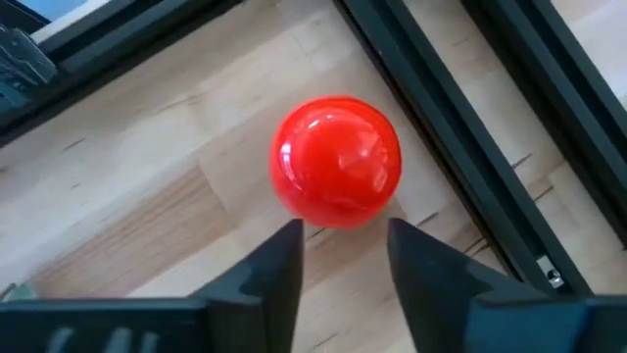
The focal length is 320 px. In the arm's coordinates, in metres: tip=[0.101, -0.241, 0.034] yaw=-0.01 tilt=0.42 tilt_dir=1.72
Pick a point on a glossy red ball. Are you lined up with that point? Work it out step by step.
Glossy red ball: pixel (335, 162)
Going straight down, the gripper lands at: (348, 227)
Gap right in the image: about -0.005 m
Gap up in the image: about 0.025 m
Image right, in the arm's axes = (cos(yaw), sin(yaw)) = (cos(-0.01), sin(-0.01)) = (1.000, -0.010)
Image up, in the arm's axes = (-sin(yaw), cos(yaw)) = (0.010, 1.000)
Move = gap right * image right + gap up * image up = -0.005 * (1.000, -0.010) + 0.025 * (0.010, 1.000) = (-0.005, 0.025) m
Target = tip + move = (0.101, -0.241) + (-0.005, 0.025) = (0.096, -0.216) m
Distance to move = sqrt((-0.005)^2 + 0.025^2) = 0.025 m
Lined up (within 0.02 m)? 0.025 >= 0.02, so no
